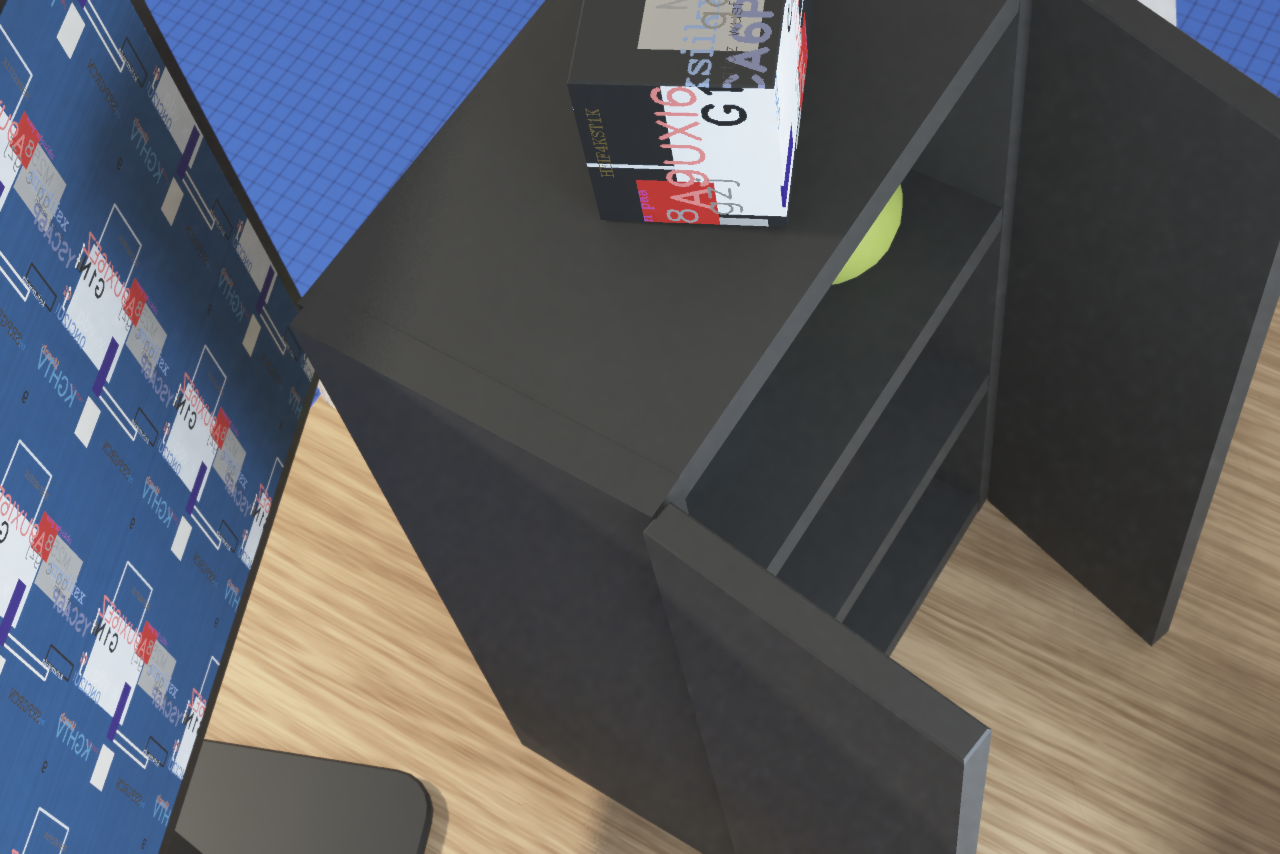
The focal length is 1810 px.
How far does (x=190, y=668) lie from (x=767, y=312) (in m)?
0.398

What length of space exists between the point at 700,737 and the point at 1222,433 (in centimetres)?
26.9

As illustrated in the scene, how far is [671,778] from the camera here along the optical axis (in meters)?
0.888

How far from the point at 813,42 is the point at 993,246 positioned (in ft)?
0.642

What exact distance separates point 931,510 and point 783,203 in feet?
1.534

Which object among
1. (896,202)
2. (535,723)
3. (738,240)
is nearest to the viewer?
(738,240)

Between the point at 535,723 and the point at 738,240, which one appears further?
the point at 535,723

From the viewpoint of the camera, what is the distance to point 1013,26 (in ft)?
2.312

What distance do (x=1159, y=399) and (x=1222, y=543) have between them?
0.839 feet

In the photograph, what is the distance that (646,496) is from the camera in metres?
0.594

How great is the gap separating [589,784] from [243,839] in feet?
0.651

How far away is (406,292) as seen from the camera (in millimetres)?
647

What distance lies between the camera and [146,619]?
2.712 ft

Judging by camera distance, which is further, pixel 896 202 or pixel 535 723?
pixel 535 723

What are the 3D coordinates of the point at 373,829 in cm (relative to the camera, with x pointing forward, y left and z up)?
(101.6, 15.0, -22.6)

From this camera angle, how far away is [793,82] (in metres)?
0.630

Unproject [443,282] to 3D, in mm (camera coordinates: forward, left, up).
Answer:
(647, 70, 52)

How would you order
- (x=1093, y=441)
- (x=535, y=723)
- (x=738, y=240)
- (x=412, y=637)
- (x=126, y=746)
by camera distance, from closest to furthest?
1. (x=738, y=240)
2. (x=126, y=746)
3. (x=1093, y=441)
4. (x=535, y=723)
5. (x=412, y=637)

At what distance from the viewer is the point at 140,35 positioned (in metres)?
0.761

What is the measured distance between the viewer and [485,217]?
659mm

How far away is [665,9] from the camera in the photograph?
594 mm

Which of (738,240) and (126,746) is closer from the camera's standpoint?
(738,240)

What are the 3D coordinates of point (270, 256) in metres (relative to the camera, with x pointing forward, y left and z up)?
(0.917, 0.187, 0.086)
